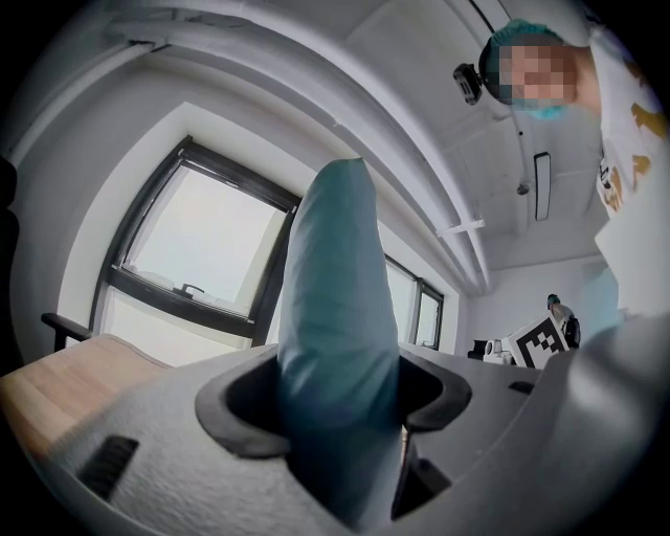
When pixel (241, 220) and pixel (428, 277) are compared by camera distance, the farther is pixel (428, 277).
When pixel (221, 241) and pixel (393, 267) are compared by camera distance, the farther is pixel (393, 267).
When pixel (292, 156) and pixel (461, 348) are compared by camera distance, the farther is pixel (461, 348).
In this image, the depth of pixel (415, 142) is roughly 691 millimeters.
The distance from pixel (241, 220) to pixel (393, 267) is 1490 millimeters.
